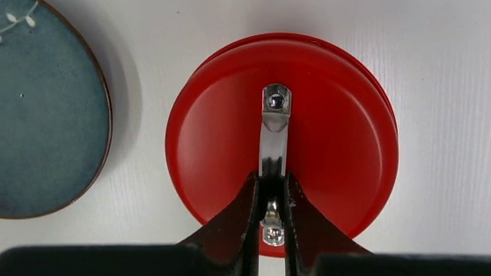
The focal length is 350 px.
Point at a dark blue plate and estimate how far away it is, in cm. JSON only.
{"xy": [55, 108], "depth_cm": 30.6}
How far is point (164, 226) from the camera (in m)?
0.348
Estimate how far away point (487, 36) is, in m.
0.296
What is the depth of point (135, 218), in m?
0.346
